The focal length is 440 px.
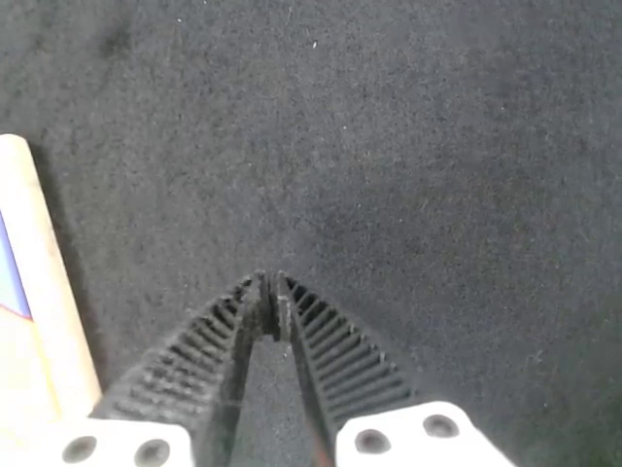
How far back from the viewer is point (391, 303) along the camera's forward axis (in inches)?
5.84

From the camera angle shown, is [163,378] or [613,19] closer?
[163,378]

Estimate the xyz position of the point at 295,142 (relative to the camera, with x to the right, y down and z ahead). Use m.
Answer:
(-0.003, -0.028, 0.150)

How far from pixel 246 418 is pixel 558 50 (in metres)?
0.162

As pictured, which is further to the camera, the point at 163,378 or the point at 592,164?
the point at 592,164

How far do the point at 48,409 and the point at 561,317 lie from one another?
6.73 inches

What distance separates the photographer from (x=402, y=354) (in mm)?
148

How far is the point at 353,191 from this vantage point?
149 millimetres

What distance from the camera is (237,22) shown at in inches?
5.94

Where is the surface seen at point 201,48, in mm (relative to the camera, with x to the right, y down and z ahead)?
(-35, -61, 151)

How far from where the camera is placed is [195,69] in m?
0.151

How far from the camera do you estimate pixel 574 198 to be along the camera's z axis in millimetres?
147

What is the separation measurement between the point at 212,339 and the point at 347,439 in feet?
0.125

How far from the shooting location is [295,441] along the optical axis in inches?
5.90

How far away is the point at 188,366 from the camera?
3.58 inches

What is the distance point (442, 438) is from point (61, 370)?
0.123 m

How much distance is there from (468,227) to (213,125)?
3.66 inches

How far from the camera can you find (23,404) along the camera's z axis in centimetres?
14.3

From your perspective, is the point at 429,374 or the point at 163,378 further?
the point at 429,374

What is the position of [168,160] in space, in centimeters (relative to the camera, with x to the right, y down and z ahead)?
(-4.7, -2.3, 15.1)

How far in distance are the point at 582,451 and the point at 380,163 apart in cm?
11.8
